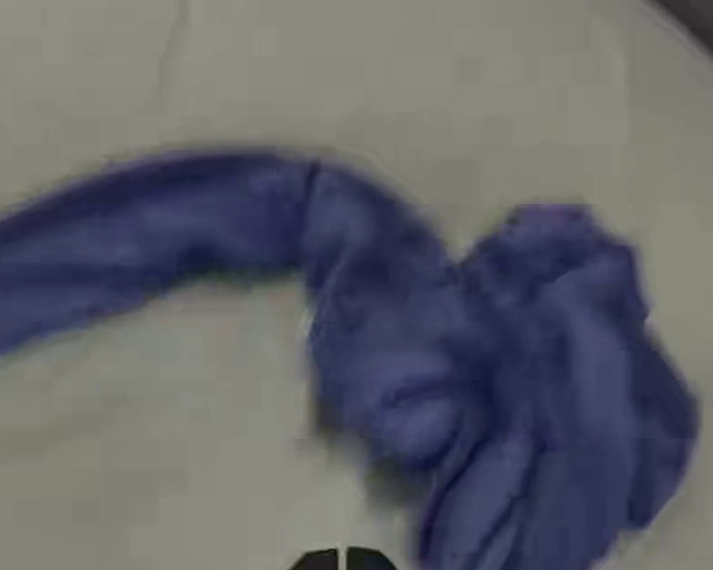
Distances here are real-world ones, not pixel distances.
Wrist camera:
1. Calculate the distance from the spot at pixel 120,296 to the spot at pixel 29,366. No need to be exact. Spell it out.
two inches
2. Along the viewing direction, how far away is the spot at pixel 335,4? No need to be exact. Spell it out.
twenty inches
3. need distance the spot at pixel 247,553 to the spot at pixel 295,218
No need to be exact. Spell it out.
seven inches
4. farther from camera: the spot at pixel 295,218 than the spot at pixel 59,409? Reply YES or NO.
YES
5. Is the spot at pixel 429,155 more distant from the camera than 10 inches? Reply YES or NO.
YES
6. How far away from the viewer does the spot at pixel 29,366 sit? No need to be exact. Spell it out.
eight inches
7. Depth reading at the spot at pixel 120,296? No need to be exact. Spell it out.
ten inches
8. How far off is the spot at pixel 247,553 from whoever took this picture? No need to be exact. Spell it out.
eight inches
